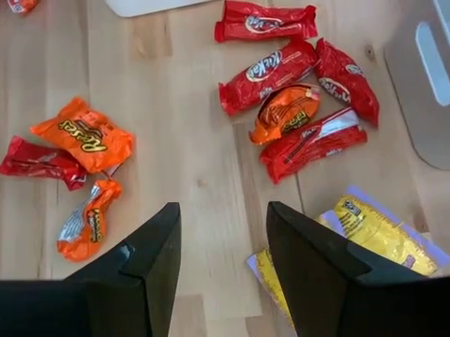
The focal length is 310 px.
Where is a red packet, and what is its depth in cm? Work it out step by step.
Pixel: (255, 22)
Edge pixels: (218, 22), (314, 17)
Apparent size = sqrt((314 - 218)**2 + (22 - 17)**2) = 96 px
True size ~ 8.4 cm
Distance = focal length * true size / apparent size = 310 * 8.4 / 96 = 27.1 cm
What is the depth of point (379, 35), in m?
0.264
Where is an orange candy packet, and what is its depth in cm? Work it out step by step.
Pixel: (291, 106)
Edge pixels: (273, 93), (293, 129)
Apparent size = sqrt((293 - 273)**2 + (129 - 93)**2) = 41 px
True size ~ 3.3 cm
Distance = focal length * true size / apparent size = 310 * 3.3 / 41 = 25.0 cm
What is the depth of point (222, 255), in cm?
24.2
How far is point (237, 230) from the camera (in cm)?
24.5
